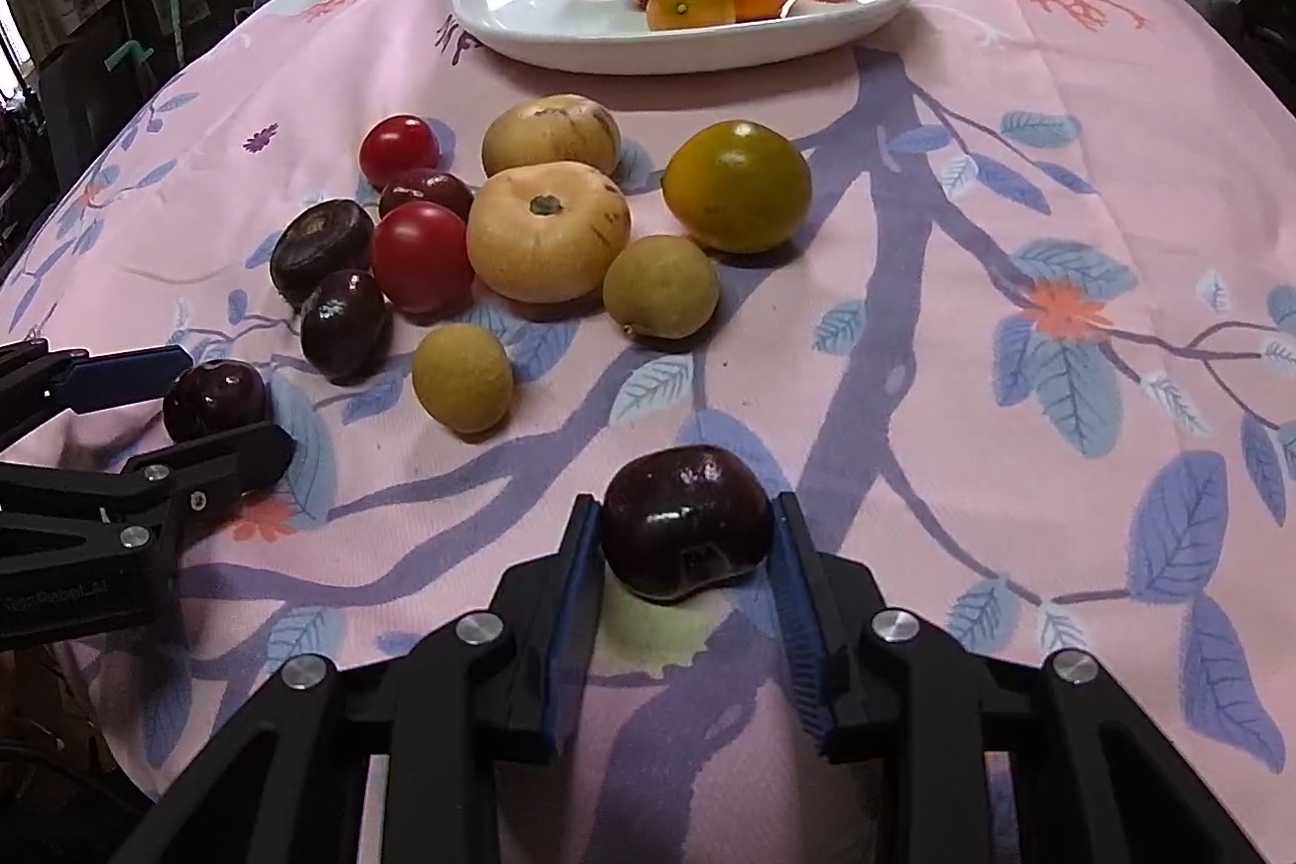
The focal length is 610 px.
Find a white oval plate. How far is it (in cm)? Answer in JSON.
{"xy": [524, 3], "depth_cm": 30.7}
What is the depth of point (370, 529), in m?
0.130
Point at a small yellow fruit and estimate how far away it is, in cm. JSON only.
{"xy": [462, 379], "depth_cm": 13.7}
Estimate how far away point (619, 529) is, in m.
0.111
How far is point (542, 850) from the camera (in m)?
0.073
